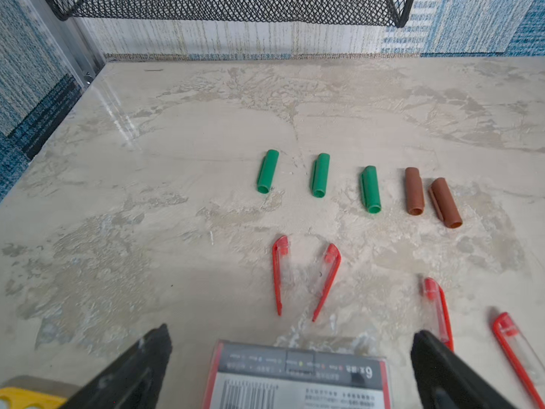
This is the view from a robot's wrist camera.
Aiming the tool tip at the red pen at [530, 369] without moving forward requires 14 centimeters to the right and 6 centimeters down.
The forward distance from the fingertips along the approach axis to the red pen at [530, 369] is 3 centimeters.
